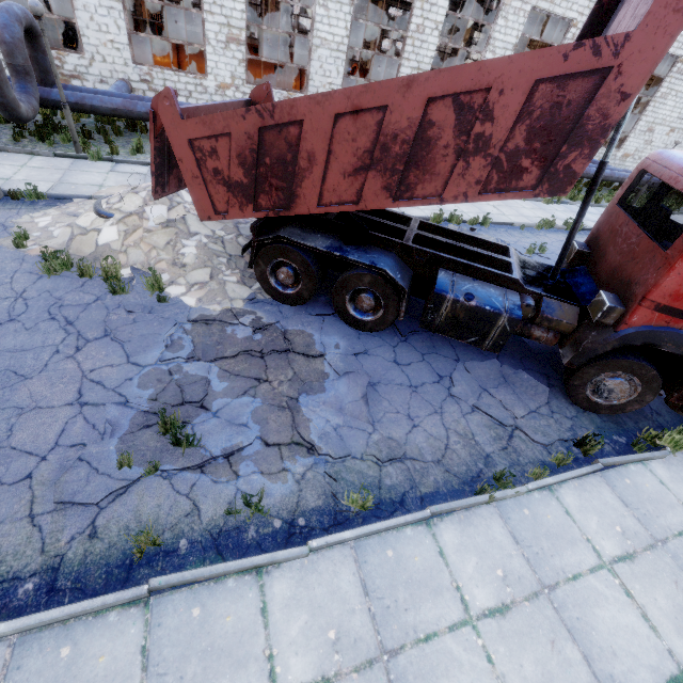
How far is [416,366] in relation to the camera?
20.3 ft

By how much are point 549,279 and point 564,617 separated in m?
5.02

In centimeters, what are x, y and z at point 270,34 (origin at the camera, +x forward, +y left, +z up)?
(2764, 574, 2483)

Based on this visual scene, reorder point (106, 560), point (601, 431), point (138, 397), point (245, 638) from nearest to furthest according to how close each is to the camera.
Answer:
point (245, 638) → point (106, 560) → point (138, 397) → point (601, 431)

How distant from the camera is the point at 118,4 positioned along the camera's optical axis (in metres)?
12.8

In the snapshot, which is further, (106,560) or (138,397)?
(138,397)

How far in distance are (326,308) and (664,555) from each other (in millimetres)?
6108

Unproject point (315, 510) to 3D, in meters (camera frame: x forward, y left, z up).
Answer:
(4.01, 0.31, -1.99)

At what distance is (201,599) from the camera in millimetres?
3230

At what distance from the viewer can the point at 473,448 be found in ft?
16.6

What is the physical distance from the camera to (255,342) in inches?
227

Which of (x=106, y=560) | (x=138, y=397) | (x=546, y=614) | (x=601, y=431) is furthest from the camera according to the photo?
(x=601, y=431)

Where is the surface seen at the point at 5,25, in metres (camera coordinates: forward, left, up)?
(9.16, 9.01, 8.49)

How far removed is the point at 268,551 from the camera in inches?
143

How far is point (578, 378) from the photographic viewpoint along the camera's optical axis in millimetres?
5711

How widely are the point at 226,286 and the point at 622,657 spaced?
7.42 metres

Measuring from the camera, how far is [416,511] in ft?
13.8

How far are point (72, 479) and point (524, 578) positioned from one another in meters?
5.14

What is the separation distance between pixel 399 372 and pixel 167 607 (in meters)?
4.31

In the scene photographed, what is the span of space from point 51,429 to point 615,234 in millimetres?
8883

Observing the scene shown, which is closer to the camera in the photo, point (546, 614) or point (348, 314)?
point (546, 614)

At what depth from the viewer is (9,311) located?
5.43m

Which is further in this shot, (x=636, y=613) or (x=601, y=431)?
(x=601, y=431)
